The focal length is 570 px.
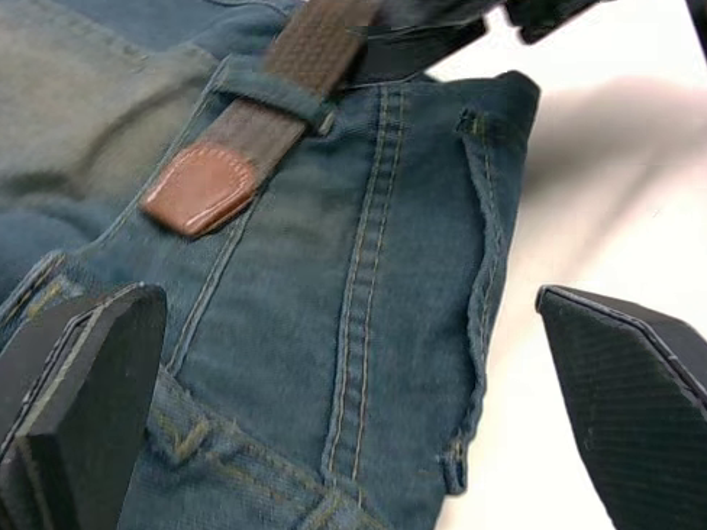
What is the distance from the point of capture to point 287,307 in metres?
0.209

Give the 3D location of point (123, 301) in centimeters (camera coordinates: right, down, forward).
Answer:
(-3.3, 0.5, 8.0)

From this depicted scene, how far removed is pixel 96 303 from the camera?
7.7 cm

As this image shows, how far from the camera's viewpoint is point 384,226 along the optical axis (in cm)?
23.5

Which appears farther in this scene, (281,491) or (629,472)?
(281,491)

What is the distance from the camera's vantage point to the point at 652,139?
1.060ft

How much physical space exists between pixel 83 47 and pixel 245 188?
132 mm

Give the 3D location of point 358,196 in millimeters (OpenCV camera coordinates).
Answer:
(2, -29, 243)

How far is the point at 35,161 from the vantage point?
23.8 cm

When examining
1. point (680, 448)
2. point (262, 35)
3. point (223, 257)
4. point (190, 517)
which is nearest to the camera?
point (680, 448)

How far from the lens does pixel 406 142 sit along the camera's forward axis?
0.263 meters

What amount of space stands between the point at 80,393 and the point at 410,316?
157 mm

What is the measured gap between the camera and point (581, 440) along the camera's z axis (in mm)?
90

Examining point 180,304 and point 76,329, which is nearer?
point 76,329

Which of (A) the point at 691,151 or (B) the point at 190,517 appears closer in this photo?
(B) the point at 190,517

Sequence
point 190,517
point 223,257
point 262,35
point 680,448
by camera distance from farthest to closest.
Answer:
point 262,35, point 223,257, point 190,517, point 680,448

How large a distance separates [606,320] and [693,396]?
1.8 centimetres

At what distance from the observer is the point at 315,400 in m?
0.190

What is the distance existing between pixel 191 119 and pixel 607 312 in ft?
0.725

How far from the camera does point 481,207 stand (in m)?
0.243

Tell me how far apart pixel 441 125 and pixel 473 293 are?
0.297ft

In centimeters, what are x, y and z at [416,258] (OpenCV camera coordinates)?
(2.4, -0.2, 22.6)
